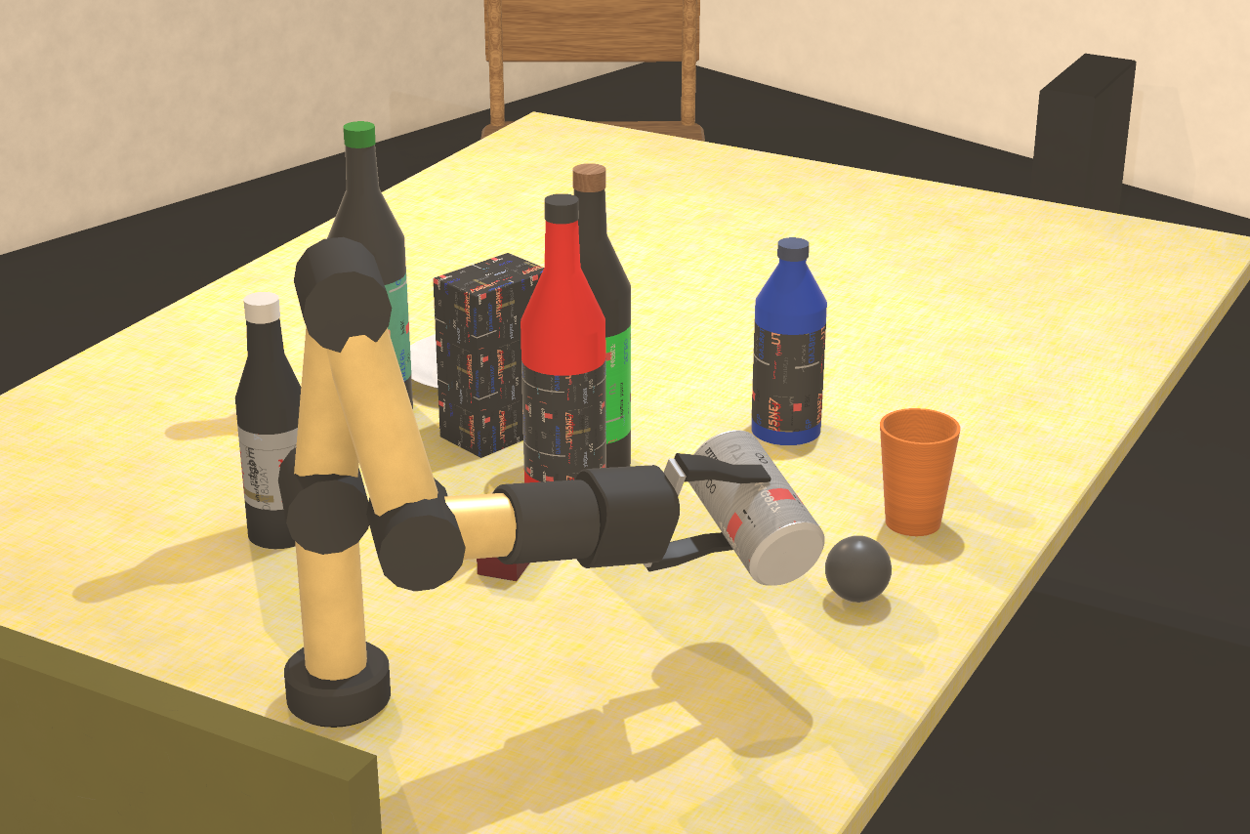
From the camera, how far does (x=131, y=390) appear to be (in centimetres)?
211.9

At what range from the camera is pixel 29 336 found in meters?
4.261

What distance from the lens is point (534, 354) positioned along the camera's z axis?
1.802 metres

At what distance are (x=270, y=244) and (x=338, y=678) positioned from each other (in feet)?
10.702

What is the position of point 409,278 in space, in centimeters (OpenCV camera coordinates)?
(-25.2, -16.2, 238.9)

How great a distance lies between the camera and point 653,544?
1558 mm

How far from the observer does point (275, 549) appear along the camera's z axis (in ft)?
5.990

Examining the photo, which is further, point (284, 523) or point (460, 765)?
point (284, 523)

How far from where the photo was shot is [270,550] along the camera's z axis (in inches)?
71.82

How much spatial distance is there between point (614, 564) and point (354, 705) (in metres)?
0.229

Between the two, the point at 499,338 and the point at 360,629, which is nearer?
the point at 360,629

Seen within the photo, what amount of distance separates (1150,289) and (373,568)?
3.427 feet

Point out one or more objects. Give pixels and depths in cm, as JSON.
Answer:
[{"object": "box", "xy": [481, 352], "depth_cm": 193.6}, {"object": "ball", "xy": [857, 568], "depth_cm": 171.2}]

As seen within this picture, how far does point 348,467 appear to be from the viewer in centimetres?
150.4

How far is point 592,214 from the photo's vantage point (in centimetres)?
184.2

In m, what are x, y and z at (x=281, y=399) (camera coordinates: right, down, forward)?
(-0.298, -0.015, 1.767)

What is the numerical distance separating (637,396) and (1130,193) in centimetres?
322.2

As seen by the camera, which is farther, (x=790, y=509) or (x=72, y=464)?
(x=72, y=464)
